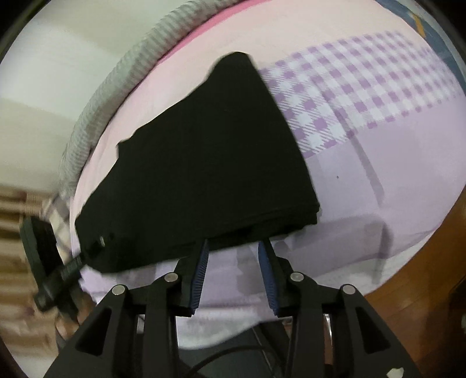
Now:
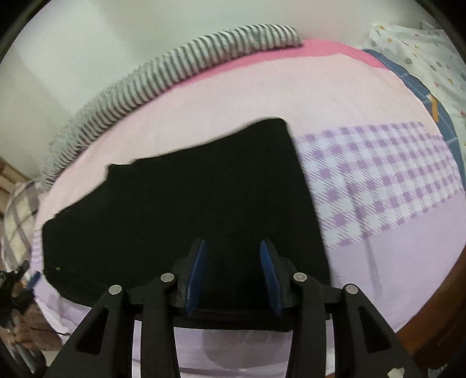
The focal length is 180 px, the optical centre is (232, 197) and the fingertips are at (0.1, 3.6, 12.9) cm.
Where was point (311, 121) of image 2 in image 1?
[280, 49]
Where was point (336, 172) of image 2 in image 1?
[309, 84]
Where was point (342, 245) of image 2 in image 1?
[327, 147]
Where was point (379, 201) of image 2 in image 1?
[359, 101]
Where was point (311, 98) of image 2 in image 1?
[277, 32]
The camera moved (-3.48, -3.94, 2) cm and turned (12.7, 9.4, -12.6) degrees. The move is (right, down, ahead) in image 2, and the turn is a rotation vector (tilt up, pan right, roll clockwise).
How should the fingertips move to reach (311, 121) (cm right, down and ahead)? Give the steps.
Match in image 1: (280, 49)
Lens distortion: too large to triangulate
Depth ~ 20.1 cm
Right of the camera ~ 10.3 cm
Down from the camera ~ -9.9 cm
Offset = (right, down, depth) - fingertips = (10.3, -9.9, 20.1) - (0.1, 3.6, 12.9) = (10.2, -13.5, 7.2) cm
If I closed now, would that point be between the fingertips? no
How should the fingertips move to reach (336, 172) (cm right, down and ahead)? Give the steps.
Match in image 1: (309, 84)
Lens distortion: too large to triangulate
Depth ~ 16.7 cm
Right of the camera ~ 11.2 cm
Down from the camera ~ -2.7 cm
Offset = (right, down, depth) - fingertips = (11.2, -2.7, 16.7) - (0.1, 3.6, 12.9) = (11.1, -6.3, 3.8) cm
If I closed now, would that point be between the fingertips? no
